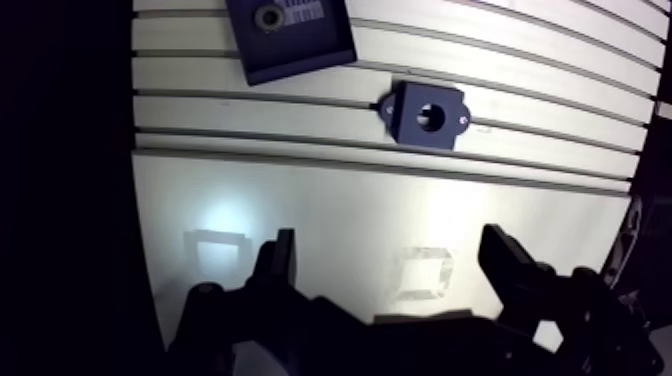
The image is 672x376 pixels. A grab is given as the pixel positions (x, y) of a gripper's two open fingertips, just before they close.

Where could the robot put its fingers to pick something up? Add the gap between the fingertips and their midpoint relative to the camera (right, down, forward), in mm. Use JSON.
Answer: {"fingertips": [[406, 76], [409, 147]], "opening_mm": 89, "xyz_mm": [105, -97, 451]}

